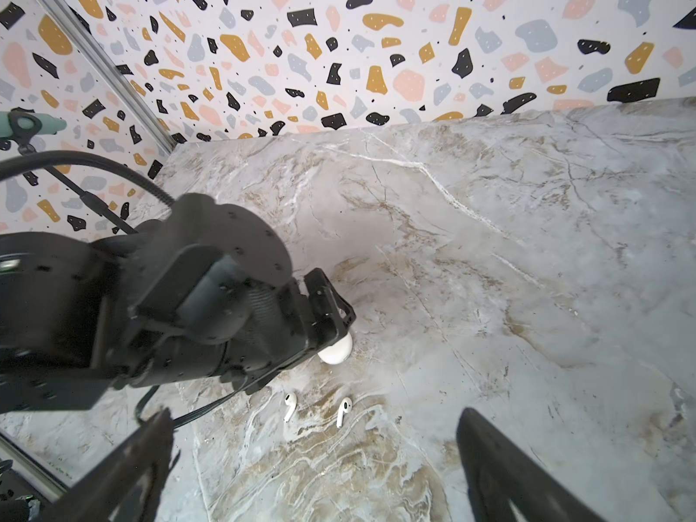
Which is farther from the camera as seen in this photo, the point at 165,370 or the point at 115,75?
the point at 115,75

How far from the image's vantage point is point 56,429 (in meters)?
0.432

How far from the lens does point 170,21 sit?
1.813 ft

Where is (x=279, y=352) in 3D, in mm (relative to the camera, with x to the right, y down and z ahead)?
(-56, 69, 231)

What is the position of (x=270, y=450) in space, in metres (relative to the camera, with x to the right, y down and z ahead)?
(-0.098, 0.219, 0.355)

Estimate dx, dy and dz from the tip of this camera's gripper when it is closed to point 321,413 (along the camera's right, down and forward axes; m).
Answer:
(-0.023, 0.128, 0.270)

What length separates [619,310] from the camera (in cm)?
35.8

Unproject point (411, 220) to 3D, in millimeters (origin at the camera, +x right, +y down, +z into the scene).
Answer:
(97, -61, 481)

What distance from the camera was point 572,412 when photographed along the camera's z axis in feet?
1.050

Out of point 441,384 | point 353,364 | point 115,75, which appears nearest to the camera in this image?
point 441,384

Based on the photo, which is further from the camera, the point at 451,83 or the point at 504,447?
the point at 451,83

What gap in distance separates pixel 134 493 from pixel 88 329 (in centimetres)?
10.1

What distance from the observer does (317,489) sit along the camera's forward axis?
327 mm

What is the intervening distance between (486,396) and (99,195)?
0.902 meters

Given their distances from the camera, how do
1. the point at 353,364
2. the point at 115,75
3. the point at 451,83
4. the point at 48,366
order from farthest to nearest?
the point at 115,75 → the point at 451,83 → the point at 353,364 → the point at 48,366

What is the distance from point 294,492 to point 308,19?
67.3 cm

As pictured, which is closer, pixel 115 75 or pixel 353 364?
pixel 353 364

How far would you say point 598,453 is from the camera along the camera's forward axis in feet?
0.989

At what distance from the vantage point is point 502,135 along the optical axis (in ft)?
1.732

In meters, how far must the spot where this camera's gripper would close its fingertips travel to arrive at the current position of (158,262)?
0.105

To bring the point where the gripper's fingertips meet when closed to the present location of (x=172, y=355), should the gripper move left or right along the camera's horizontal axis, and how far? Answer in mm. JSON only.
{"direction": "left", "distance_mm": 91}

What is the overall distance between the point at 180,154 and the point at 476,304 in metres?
0.809

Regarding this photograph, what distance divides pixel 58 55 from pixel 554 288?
101.6 cm

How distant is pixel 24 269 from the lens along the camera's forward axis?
12.5cm

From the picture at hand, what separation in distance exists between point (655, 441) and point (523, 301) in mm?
150

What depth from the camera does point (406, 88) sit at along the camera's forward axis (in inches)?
22.66

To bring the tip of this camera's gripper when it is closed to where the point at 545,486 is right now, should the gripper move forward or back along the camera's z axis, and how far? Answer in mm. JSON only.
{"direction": "back", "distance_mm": 25}
